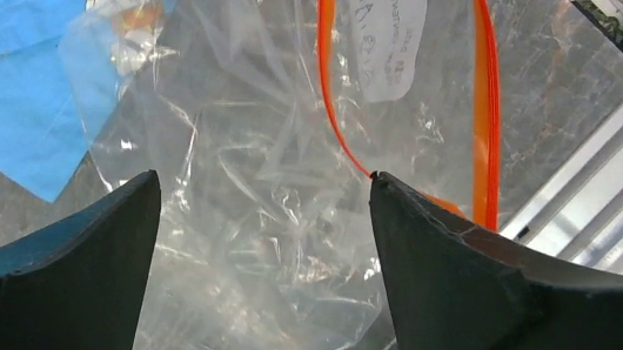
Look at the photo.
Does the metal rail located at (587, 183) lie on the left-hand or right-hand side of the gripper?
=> right
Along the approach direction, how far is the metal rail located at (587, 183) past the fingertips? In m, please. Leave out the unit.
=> 0.073
